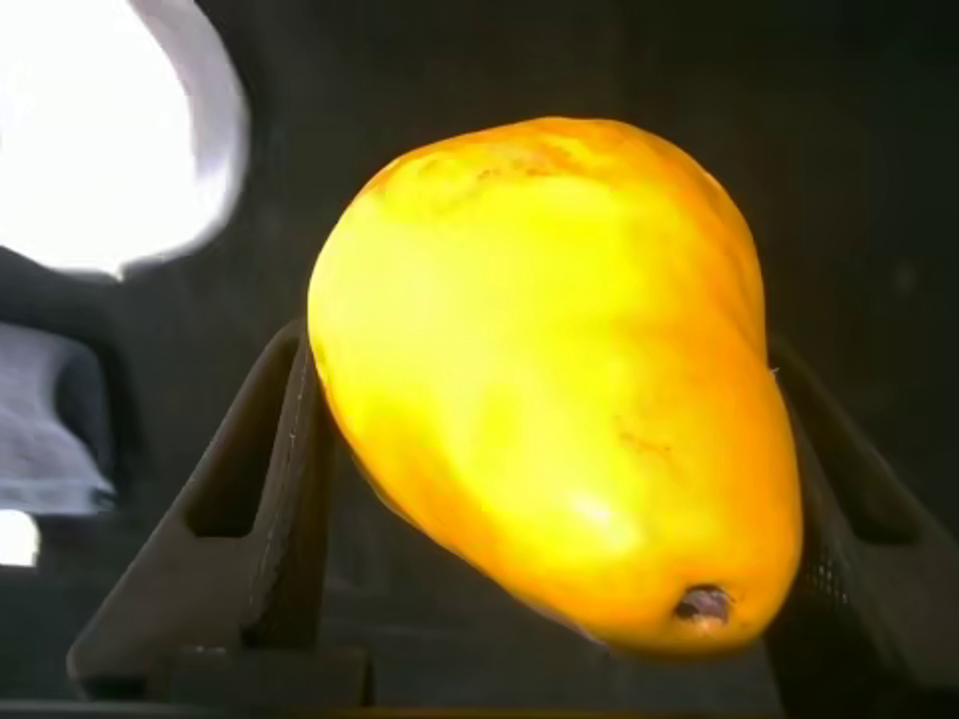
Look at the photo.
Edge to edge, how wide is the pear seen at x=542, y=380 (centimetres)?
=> 6 cm
